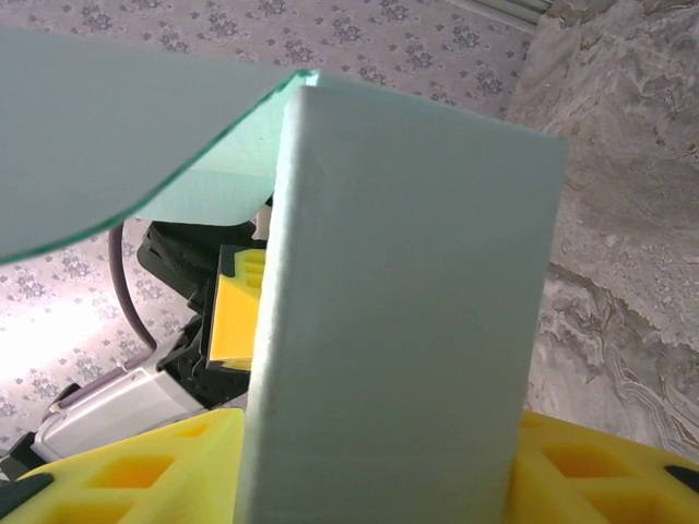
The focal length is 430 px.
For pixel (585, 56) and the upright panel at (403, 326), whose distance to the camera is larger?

Pixel (585, 56).

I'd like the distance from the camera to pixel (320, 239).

5.6 centimetres.

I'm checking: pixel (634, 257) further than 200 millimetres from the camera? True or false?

True.

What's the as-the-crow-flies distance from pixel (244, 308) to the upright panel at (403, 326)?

11.6 centimetres.

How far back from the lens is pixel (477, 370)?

6.2 centimetres.

